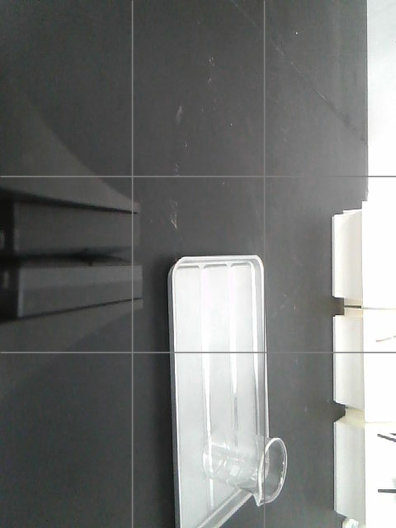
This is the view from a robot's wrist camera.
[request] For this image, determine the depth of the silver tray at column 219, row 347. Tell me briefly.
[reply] 15.3 inches from the camera.
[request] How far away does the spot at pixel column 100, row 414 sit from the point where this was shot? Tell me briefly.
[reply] Estimated at 11.0 inches.
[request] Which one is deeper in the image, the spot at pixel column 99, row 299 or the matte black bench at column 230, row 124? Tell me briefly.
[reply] The matte black bench at column 230, row 124, by depth.
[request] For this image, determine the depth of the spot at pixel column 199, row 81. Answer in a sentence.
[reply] The spot at pixel column 199, row 81 sits about 14.8 inches away.
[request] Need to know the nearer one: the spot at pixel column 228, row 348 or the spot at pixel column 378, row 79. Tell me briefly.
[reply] Closer: the spot at pixel column 228, row 348
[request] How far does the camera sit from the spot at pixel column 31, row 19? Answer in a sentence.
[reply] The depth is 9.7 inches.
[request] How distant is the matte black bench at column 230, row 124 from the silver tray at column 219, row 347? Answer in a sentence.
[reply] I'd say 8.9 inches.
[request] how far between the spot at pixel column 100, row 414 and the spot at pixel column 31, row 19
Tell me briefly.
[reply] Approximately 10.1 inches.
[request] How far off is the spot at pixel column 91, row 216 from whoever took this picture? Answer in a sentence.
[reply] It's 3.8 inches away.
